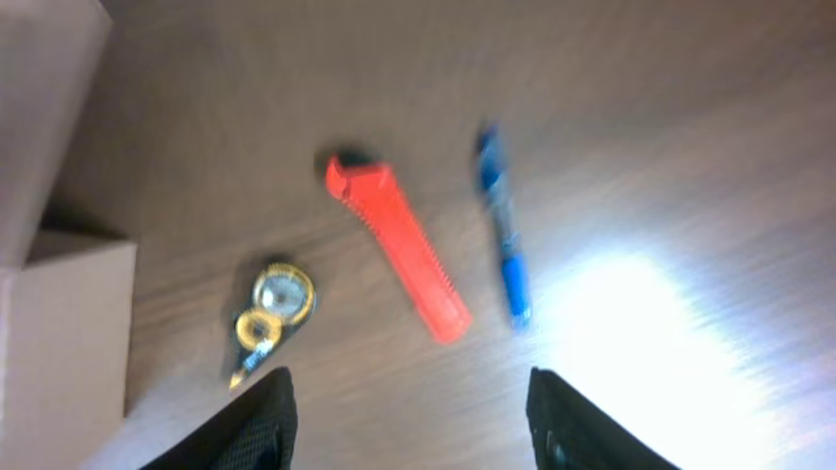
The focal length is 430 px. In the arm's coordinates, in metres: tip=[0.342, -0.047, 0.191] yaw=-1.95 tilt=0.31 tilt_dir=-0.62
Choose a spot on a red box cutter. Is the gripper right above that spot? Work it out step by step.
Red box cutter: pixel (361, 184)
Spot straight below the gripper: (393, 251)
Offset right in the picture: about -0.021 m
Offset up in the picture: about 0.044 m
Picture right, in the arm's axes = (cos(yaw), sin(yaw)) = (cos(-1.95), sin(-1.95)) = (-0.370, -0.929)
Picture up, in the arm's axes = (-sin(yaw), cos(yaw)) = (0.929, -0.370)
Move = offset right * picture right + offset up * picture up = -0.021 * (-0.370, -0.929) + 0.044 * (0.929, -0.370) = (0.049, 0.003) m
Goal = tip + move = (0.342, -0.047) + (0.049, 0.003) = (0.391, -0.044) m
Distance to move = sqrt(0.049^2 + 0.003^2) = 0.049 m
Lined up (within 0.02 m)? 0.049 >= 0.02, so no
